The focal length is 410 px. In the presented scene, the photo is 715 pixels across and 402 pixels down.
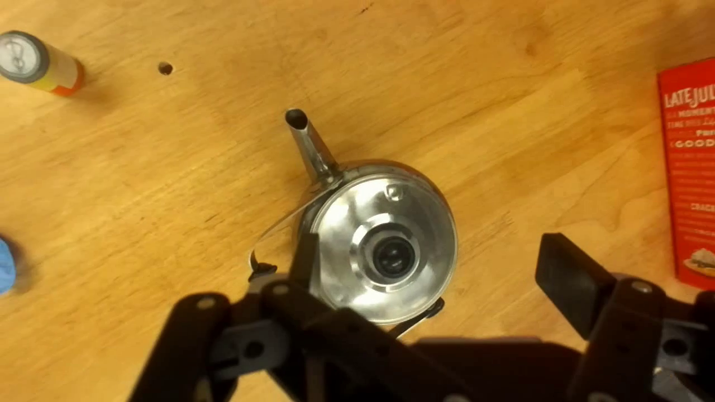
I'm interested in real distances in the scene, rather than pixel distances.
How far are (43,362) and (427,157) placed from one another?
1.069 ft

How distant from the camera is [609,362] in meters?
0.079

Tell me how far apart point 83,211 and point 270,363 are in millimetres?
249

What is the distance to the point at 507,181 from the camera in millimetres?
351

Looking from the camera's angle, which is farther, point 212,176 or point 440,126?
point 440,126

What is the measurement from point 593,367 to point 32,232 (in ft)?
1.130

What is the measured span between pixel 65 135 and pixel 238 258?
0.478 ft

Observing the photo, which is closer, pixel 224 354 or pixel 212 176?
pixel 224 354

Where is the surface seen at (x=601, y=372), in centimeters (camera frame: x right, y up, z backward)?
(4.4, -3.1, -7.5)

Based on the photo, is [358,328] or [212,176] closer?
[358,328]

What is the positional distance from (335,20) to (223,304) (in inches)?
10.33

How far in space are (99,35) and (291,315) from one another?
0.920 feet

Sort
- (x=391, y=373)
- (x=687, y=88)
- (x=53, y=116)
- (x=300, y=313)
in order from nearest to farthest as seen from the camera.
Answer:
1. (x=391, y=373)
2. (x=300, y=313)
3. (x=53, y=116)
4. (x=687, y=88)

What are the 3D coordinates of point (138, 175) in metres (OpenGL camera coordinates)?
(-0.159, 0.020, -0.295)

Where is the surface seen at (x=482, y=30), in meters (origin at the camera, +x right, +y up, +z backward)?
(0.100, 0.141, -0.333)

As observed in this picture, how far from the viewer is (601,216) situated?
374mm

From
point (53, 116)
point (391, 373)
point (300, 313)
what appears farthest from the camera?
point (53, 116)

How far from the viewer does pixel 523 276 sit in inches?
14.36

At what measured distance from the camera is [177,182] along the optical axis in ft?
0.987

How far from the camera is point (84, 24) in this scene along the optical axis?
27.9cm

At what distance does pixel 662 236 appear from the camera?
1.276 feet

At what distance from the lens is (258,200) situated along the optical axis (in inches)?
12.33

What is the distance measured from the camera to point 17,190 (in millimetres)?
283
